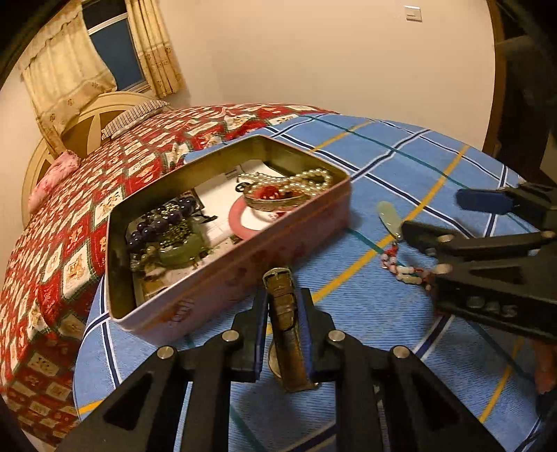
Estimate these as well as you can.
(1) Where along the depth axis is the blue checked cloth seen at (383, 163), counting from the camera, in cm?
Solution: 22.9 centimetres
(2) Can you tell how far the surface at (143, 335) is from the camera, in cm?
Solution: 10.7 centimetres
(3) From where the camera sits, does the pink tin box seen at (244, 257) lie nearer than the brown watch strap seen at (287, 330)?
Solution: no
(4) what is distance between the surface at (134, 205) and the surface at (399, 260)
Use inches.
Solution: 10.4 inches
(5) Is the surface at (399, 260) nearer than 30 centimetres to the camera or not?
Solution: yes
